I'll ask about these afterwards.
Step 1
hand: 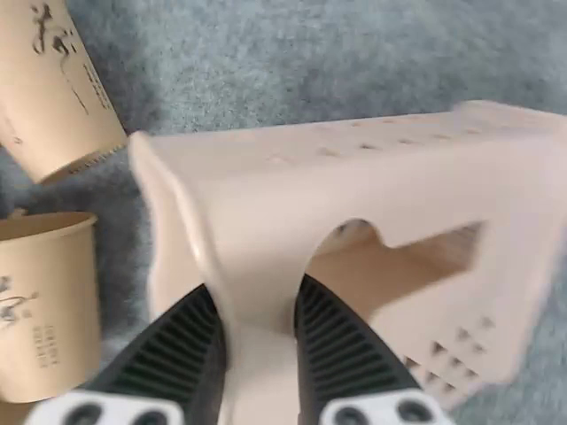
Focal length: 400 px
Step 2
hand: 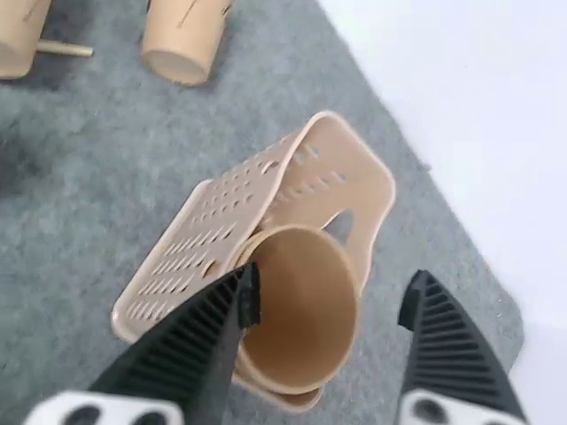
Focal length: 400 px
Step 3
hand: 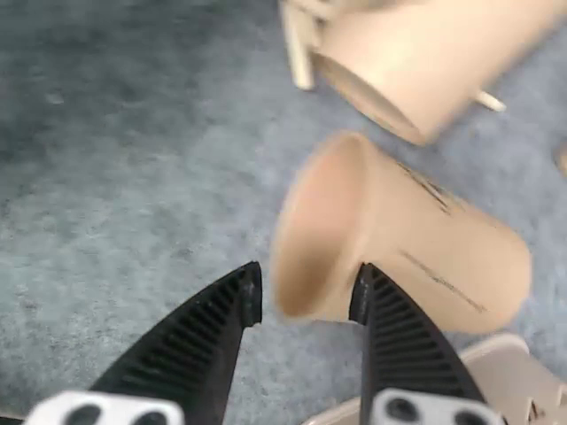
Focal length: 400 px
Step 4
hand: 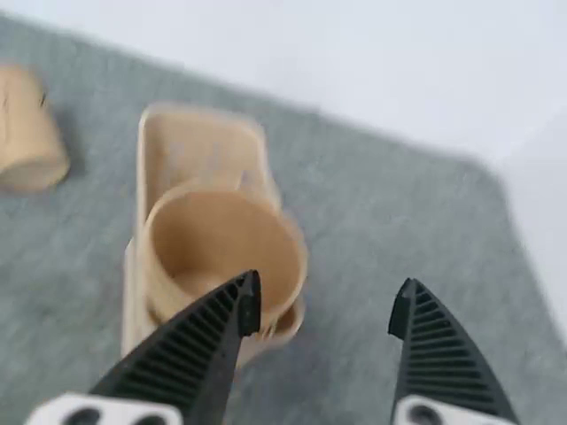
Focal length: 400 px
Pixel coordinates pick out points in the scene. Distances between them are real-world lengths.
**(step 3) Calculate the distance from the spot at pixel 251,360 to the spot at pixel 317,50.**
The straight-line distance between the spot at pixel 251,360 and the spot at pixel 317,50 is 0.153 m.

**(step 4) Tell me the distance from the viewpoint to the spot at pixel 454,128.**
The spot at pixel 454,128 is at a depth of 0.611 m.

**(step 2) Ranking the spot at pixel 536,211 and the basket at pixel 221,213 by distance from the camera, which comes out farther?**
Of the spot at pixel 536,211 and the basket at pixel 221,213, the one with the larger depth is the spot at pixel 536,211.

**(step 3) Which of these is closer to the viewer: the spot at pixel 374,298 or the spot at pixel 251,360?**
Of the spot at pixel 374,298 and the spot at pixel 251,360, nearest the camera position is the spot at pixel 374,298.

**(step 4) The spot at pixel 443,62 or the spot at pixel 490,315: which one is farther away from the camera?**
In terms of distance to the camera, between the spot at pixel 443,62 and the spot at pixel 490,315 the larger belongs to the spot at pixel 443,62.

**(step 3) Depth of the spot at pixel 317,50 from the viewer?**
The spot at pixel 317,50 sits 0.133 m from the camera.

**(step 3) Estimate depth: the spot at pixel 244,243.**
From where the picture was taken, the spot at pixel 244,243 is about 0.190 m away.

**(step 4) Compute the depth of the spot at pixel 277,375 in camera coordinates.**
Measured from the camera, the spot at pixel 277,375 is 0.326 m away.

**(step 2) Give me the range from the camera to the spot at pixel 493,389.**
Seen from the camera, the spot at pixel 493,389 lies at a depth of 0.080 m.

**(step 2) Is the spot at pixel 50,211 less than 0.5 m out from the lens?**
yes

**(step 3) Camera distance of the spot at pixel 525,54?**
The camera's distance to the spot at pixel 525,54 comes out to 0.185 m.

